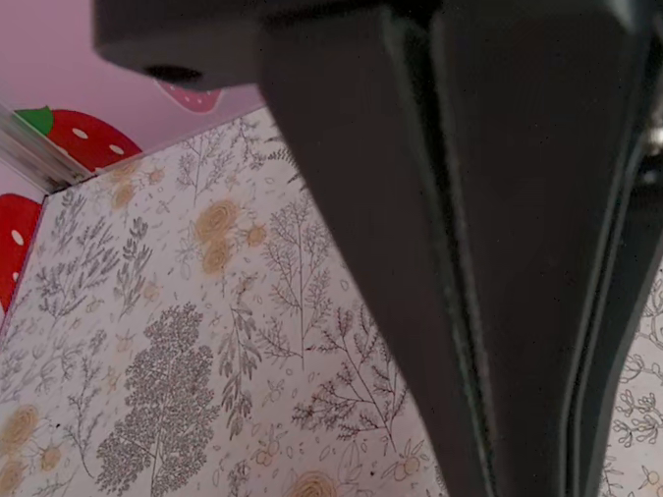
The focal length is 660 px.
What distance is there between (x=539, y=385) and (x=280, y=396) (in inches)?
16.62

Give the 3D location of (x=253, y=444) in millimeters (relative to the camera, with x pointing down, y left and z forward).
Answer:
(126, 47, 474)

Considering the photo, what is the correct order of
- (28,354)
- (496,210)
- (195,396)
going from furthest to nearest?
(28,354) > (195,396) > (496,210)

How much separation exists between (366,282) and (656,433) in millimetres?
305

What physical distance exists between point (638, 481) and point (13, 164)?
2.378 ft

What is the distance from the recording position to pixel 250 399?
49.7 cm

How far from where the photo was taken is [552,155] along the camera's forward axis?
6.4 cm

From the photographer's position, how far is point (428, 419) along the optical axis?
3.28 inches

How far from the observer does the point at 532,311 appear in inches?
2.77

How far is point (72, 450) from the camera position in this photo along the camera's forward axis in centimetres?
57.2

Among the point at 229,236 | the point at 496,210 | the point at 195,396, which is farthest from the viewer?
the point at 229,236

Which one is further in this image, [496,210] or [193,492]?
[193,492]

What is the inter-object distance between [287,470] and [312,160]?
39.5cm

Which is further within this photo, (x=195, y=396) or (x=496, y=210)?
(x=195, y=396)

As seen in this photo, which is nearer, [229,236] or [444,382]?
[444,382]

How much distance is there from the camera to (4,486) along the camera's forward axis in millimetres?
592

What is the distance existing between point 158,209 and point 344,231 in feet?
2.04

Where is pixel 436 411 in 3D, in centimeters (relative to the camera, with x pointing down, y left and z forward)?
(1.9, -1.3, 8.2)

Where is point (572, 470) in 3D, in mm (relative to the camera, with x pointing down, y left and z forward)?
(28, -32, 82)

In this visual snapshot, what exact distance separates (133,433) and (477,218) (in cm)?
51.7

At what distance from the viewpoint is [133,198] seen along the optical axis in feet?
2.36

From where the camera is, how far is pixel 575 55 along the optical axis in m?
0.06

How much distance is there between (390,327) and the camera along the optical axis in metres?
0.08
